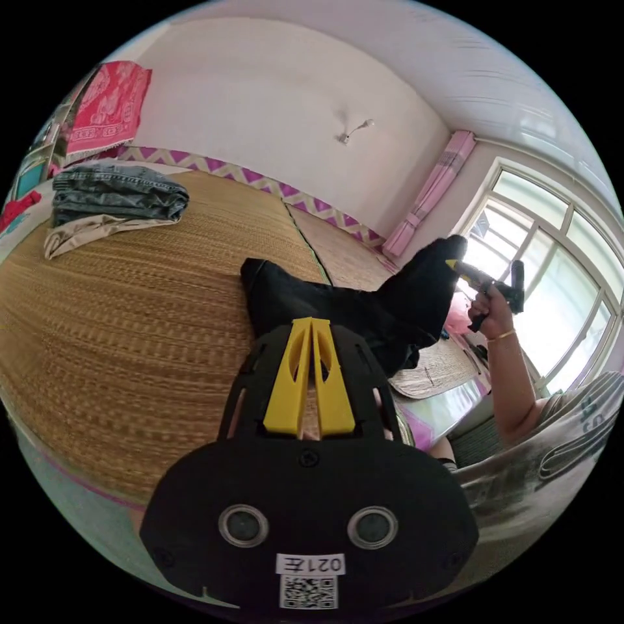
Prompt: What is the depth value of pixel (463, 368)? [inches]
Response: 28.0 inches

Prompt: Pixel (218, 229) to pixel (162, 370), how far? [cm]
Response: 47.3 centimeters

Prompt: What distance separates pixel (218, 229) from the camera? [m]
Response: 0.477 meters

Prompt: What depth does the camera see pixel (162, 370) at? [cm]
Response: 15.7 centimeters

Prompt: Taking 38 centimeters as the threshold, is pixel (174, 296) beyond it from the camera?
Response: No

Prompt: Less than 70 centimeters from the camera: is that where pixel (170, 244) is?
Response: Yes

